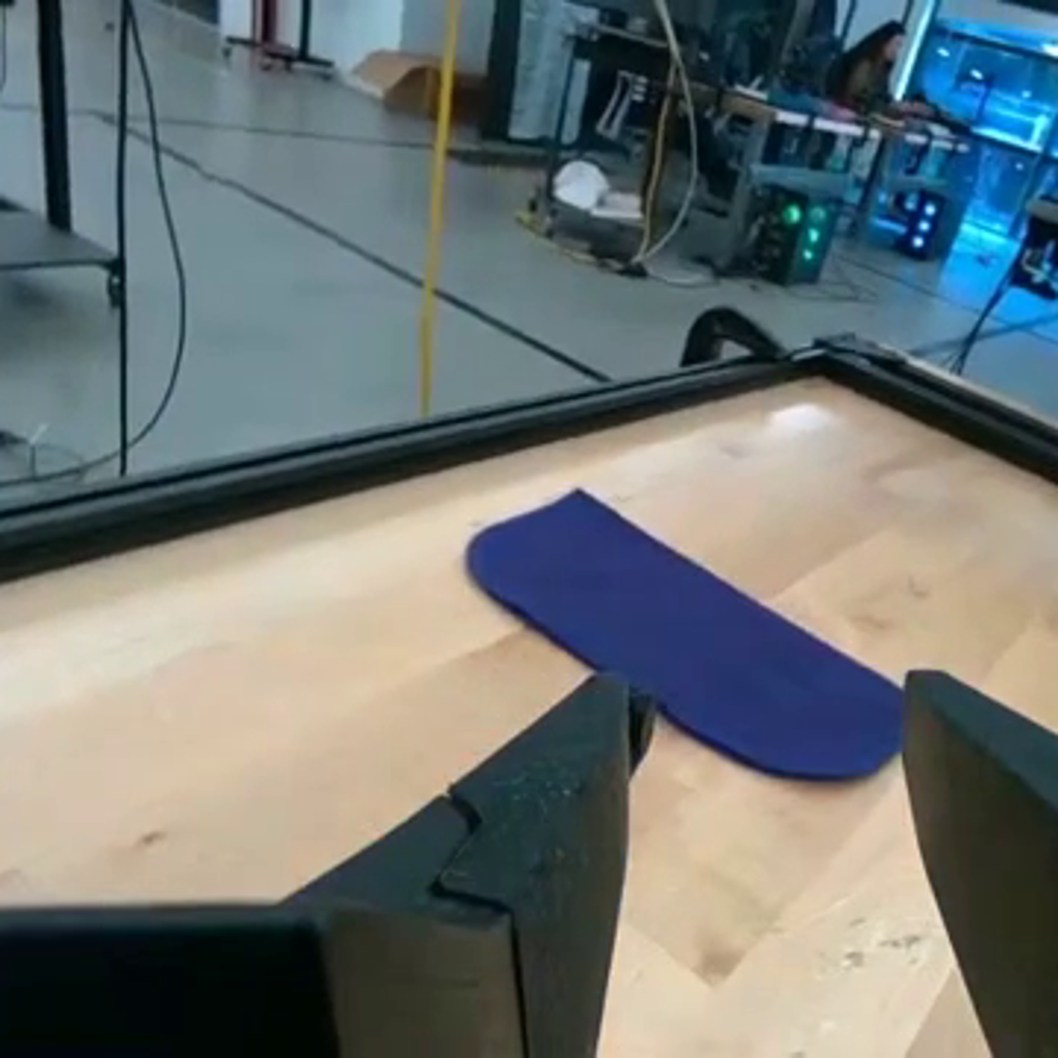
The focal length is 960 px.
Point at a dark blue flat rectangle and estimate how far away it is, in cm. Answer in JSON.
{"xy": [683, 633], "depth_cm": 38.3}
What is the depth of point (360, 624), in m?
0.337
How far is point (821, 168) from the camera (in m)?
4.909
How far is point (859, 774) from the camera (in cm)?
33.6
